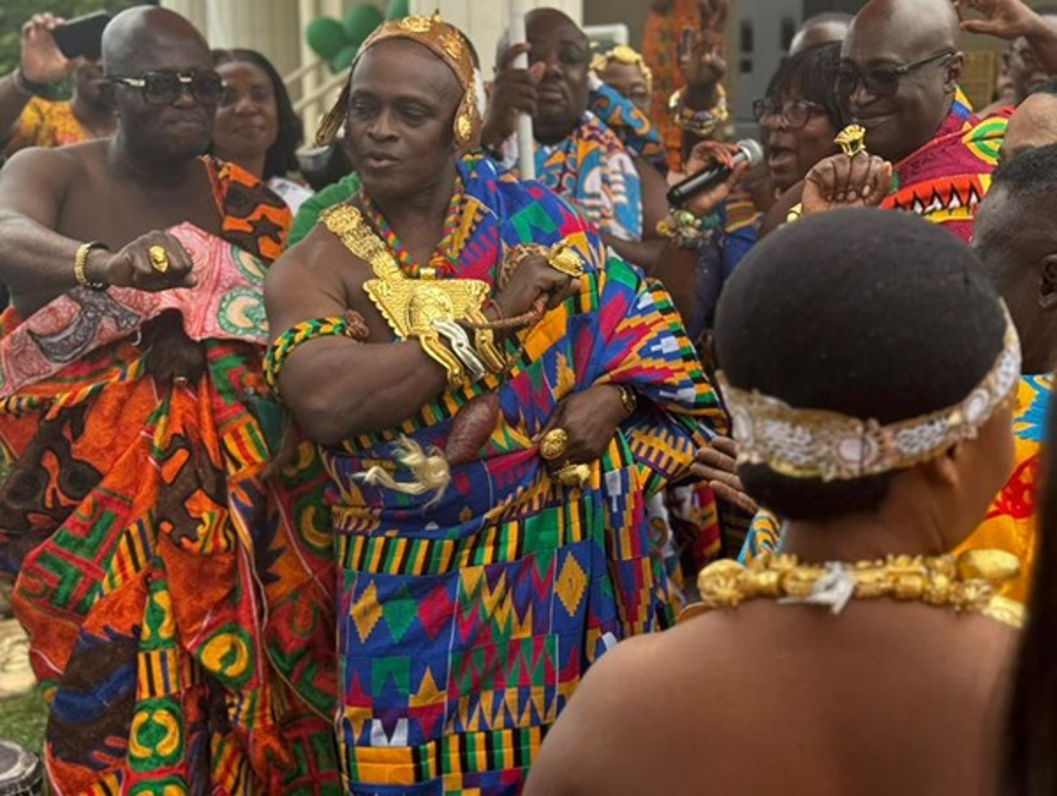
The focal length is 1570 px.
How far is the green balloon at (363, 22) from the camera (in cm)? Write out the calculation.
Opposite edges: (347, 36), (378, 6)
Physical span ≈ 31.3 cm
Span in pixels = √((378 - 347)² + (36 - 6)²) = 43 px
Distance = focal length · physical span / span in pixels = 1570 · 31.3 / 43 = 1142.8 cm
